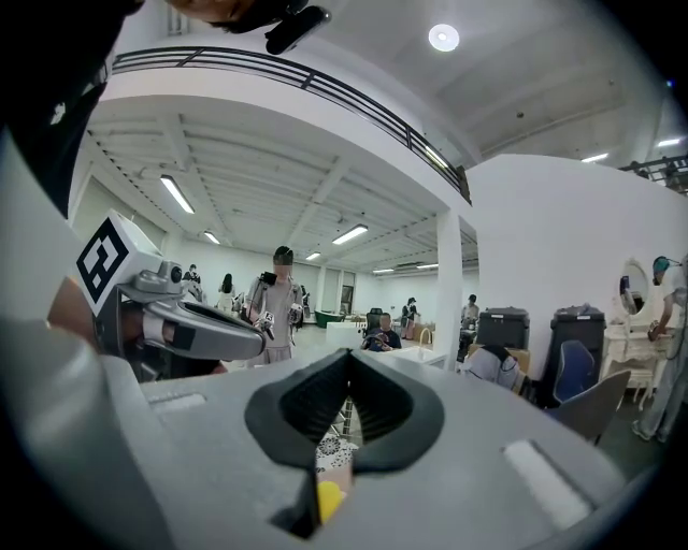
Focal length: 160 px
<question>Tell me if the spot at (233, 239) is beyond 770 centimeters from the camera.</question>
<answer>no</answer>
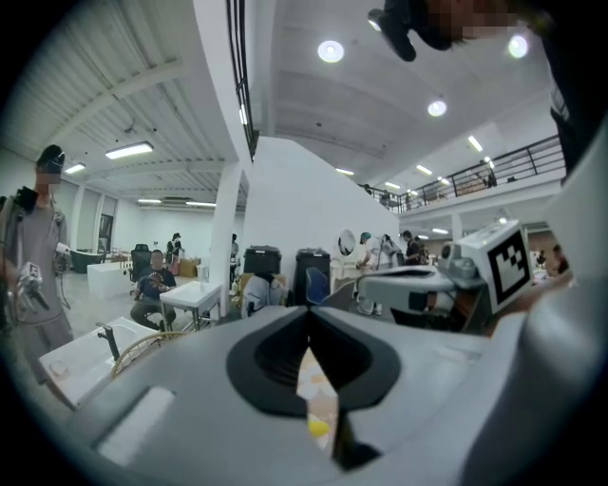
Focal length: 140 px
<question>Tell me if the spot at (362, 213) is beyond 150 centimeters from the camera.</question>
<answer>yes</answer>
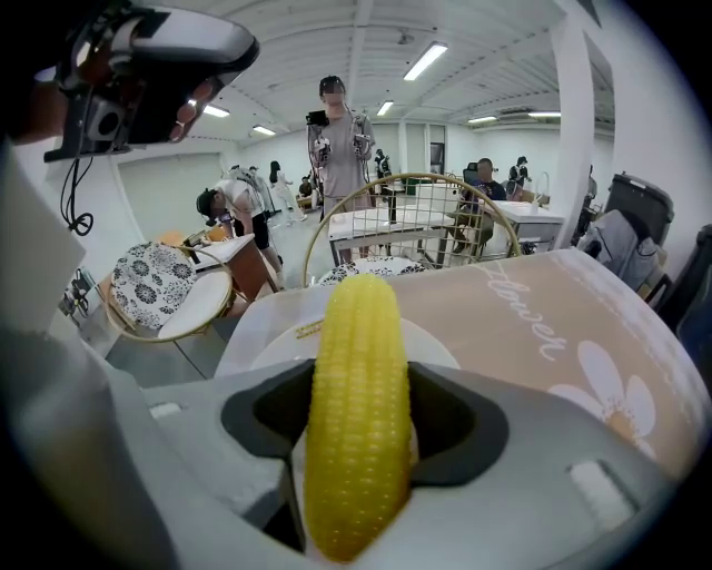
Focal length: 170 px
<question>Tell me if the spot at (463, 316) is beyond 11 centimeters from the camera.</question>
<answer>yes</answer>
